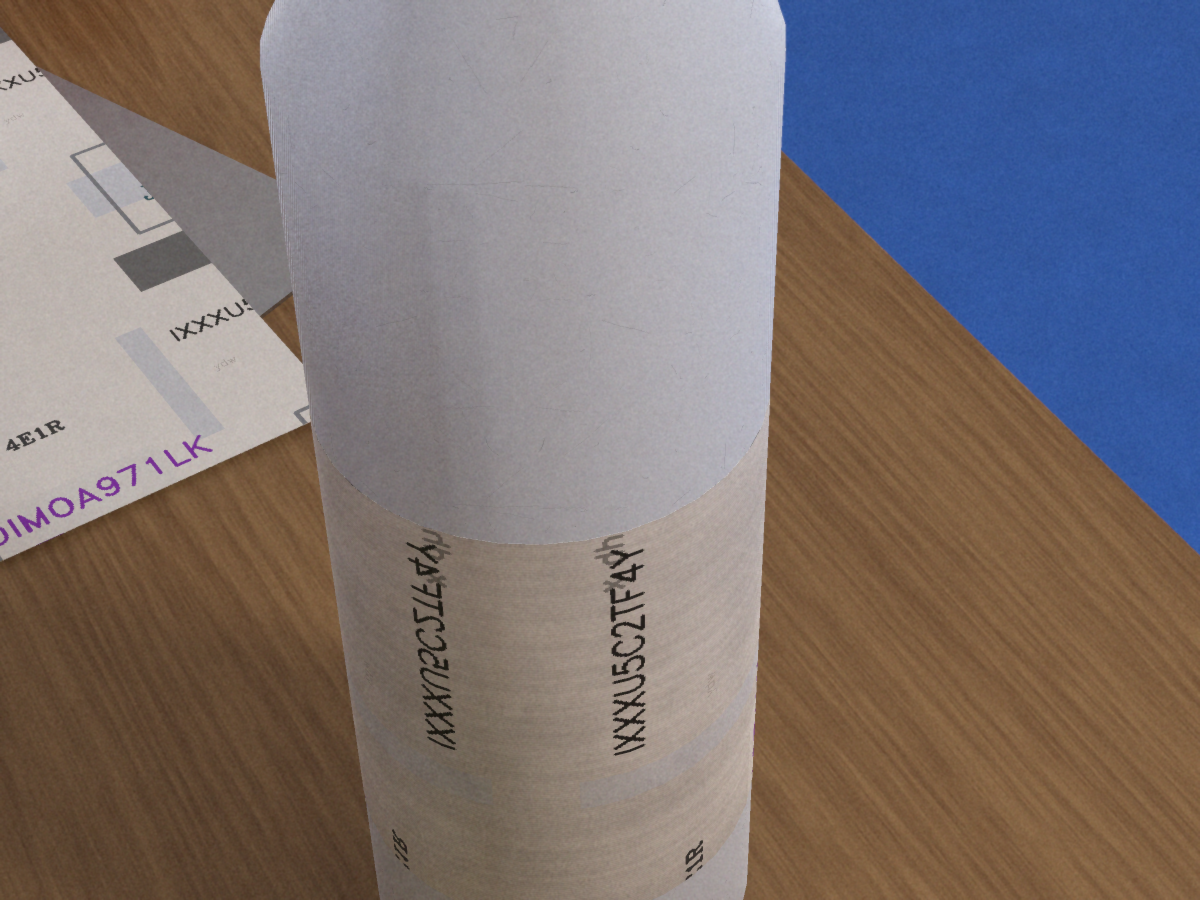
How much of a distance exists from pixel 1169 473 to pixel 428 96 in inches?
58.46

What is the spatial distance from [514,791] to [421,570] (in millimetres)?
61

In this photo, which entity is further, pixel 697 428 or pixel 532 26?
pixel 697 428

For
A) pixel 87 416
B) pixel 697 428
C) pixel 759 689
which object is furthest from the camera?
pixel 87 416

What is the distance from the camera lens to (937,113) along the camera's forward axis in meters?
2.10

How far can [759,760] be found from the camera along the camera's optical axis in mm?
561

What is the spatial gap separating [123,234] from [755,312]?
0.37m

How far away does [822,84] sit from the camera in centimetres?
213.9

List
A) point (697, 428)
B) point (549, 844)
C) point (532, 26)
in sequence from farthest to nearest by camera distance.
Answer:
point (549, 844) > point (697, 428) > point (532, 26)

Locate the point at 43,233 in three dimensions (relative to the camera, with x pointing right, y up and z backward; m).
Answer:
(-0.176, 0.068, -0.716)

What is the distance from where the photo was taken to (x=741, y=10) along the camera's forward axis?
14.24 inches

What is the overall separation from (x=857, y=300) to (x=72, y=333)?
237mm

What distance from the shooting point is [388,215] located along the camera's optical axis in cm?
35.7

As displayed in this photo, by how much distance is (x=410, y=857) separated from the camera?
0.49 meters

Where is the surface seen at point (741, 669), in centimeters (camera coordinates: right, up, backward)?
(2.9, -4.5, -46.1)

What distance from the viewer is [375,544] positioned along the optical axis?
418 millimetres

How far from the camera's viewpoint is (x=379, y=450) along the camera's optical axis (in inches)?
15.65

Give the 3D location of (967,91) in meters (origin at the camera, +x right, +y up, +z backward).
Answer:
(0.345, 0.337, -2.127)

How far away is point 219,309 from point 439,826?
0.863 ft

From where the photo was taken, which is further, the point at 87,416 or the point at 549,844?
the point at 87,416

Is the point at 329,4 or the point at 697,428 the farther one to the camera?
the point at 697,428

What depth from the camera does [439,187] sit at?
1.144ft
